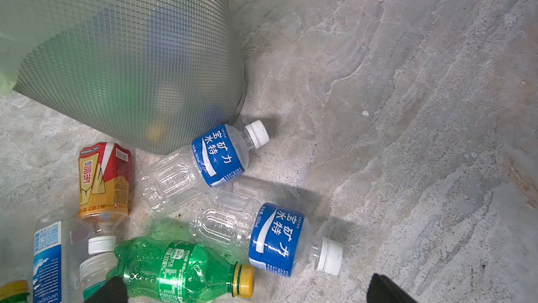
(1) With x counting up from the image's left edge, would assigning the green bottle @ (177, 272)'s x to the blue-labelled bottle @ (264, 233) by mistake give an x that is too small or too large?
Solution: too small
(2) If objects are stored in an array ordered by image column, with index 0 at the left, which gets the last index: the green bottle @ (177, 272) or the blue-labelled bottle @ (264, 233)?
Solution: the blue-labelled bottle
